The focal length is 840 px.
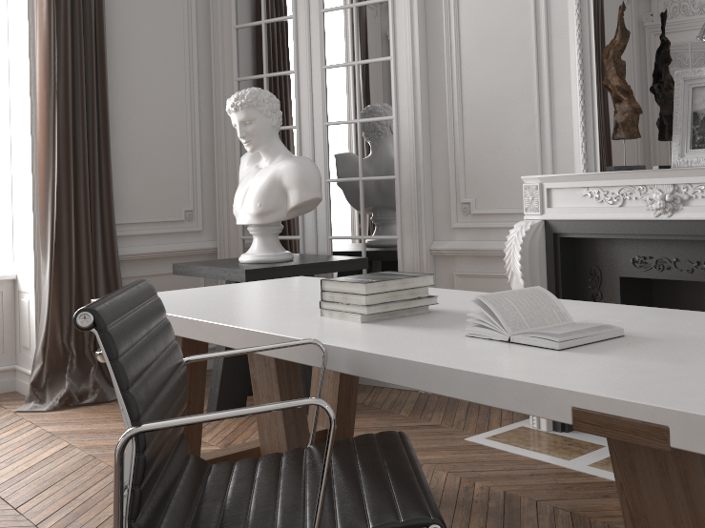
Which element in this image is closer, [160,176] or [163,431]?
[163,431]

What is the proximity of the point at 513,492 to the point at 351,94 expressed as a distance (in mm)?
2516

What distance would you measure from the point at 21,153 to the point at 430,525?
420 centimetres

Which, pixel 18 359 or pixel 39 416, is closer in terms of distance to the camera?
pixel 39 416

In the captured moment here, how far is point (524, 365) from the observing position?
162 centimetres

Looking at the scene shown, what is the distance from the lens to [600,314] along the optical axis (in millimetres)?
2211

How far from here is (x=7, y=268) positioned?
5206 mm

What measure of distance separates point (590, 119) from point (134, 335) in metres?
2.95

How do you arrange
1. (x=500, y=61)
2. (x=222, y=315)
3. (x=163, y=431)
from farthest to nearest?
(x=500, y=61) → (x=222, y=315) → (x=163, y=431)

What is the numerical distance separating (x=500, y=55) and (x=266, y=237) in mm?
1543

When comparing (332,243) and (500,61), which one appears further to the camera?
(332,243)

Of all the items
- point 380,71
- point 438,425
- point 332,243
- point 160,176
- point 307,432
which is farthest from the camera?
point 160,176

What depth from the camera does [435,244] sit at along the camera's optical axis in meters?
4.57

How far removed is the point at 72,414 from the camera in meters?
4.56

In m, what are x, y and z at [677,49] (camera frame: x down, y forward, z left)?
(-0.93, 3.54, -1.42)

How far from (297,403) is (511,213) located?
3.11 m

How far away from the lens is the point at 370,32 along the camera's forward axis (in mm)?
4664

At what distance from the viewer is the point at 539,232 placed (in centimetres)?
373

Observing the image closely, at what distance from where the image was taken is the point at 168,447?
166cm

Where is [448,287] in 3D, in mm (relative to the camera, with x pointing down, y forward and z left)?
(124, 4578, -522)

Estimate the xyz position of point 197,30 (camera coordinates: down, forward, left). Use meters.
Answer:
(-1.51, 5.40, 1.01)

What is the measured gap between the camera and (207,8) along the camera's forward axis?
17.8ft

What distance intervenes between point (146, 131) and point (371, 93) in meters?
1.48
